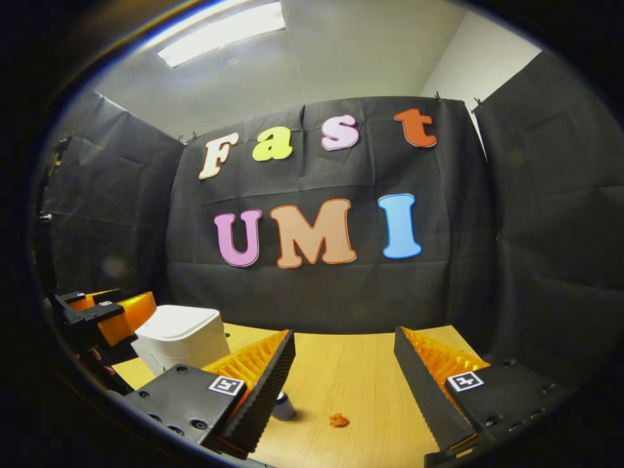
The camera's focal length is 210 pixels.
Question: hey which is further back, the spot at (188, 186) or the spot at (340, 155)
Answer: The spot at (188, 186)

Question: Given the spot at (240, 117) and the spot at (433, 169), return the one closer to the camera.
Answer: The spot at (433, 169)

Question: What's the camera depth reading for the spot at (324, 113)?
Answer: 99.8 cm

Question: depth from camera for the spot at (429, 300)
Answer: 71.0 cm

Question: What's the camera's distance to the spot at (429, 233)?
Answer: 75.7 cm

Question: how far the spot at (240, 117) from the spot at (433, 169)
Answer: 150.6 cm

